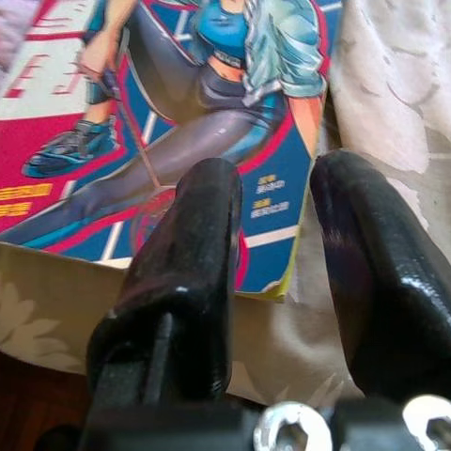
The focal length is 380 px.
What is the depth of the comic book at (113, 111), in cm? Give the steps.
True size ≈ 14.4 cm
Edge pixels: (2, 90), (313, 151)
Size in pixels = √((313 - 2)² + (151 - 90)²) = 317 px
Depth = focal length · true size / size in pixels = 380 · 14.4 / 317 = 17.3 cm
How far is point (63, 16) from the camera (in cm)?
18.6
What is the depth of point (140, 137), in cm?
16.6
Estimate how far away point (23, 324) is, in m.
0.179
